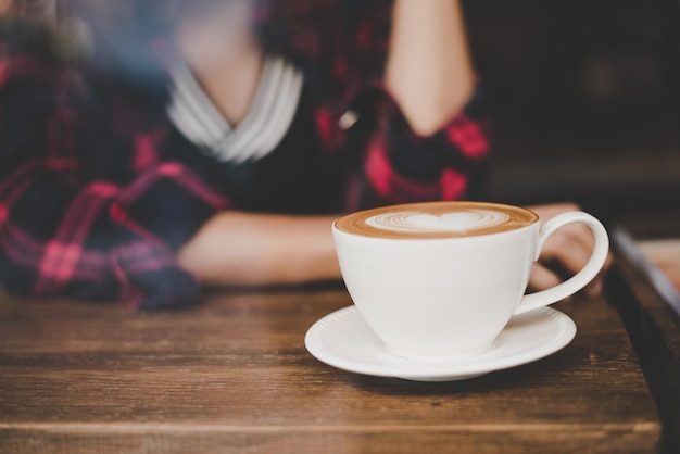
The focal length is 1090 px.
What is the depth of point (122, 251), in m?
0.784
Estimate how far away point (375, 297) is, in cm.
54.5
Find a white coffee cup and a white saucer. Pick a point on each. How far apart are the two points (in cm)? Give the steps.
White coffee cup: at (450, 272), depth ≈ 52.3 cm
White saucer: at (376, 361), depth ≈ 55.9 cm
Difference in the image plane ≈ 5.8 cm
Depth difference = 55.9 - 52.3 = 3.6 cm
Straight-line distance = sqrt(difference in the image plane^2 + depth difference^2) = sqrt(5.8^2 + 3.6^2) = 6.8 cm
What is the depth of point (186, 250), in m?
0.807
